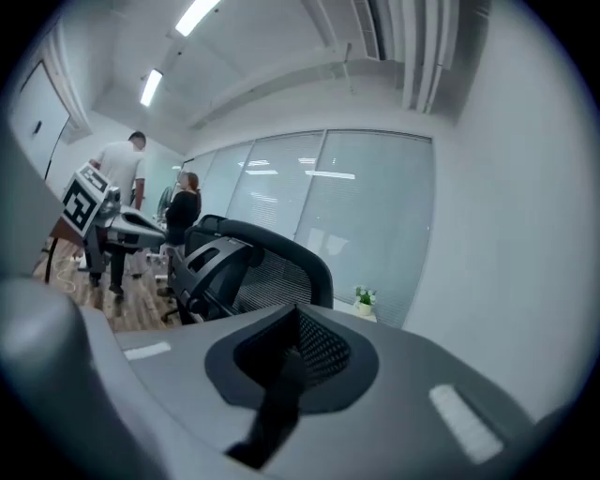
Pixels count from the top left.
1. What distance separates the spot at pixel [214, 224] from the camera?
1.11 m
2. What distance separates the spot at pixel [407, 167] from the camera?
0.93 m
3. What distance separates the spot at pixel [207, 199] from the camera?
2.05 m
